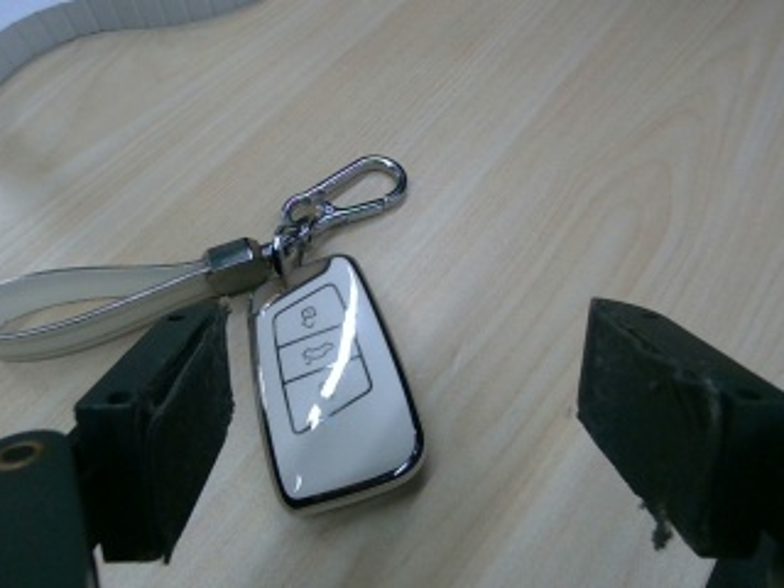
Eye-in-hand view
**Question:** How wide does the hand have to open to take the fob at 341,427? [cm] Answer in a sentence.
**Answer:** To grasp the fob at 341,427, the gripper must open about 3.8 centimeters.

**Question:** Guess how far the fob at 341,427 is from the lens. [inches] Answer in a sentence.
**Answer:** From the lens, the fob at 341,427 is about 5.2 inches away.

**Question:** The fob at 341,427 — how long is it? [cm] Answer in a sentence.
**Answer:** Measured along its longest side, the fob at 341,427 is about 6.5 centimeters.

